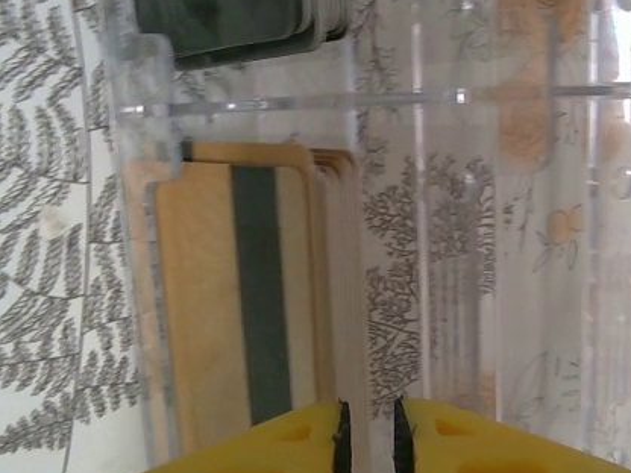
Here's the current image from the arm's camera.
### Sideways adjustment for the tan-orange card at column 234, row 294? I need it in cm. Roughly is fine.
3 centimetres left, approximately.

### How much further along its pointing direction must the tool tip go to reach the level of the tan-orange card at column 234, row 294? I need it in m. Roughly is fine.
0.03 metres from the fingertips.

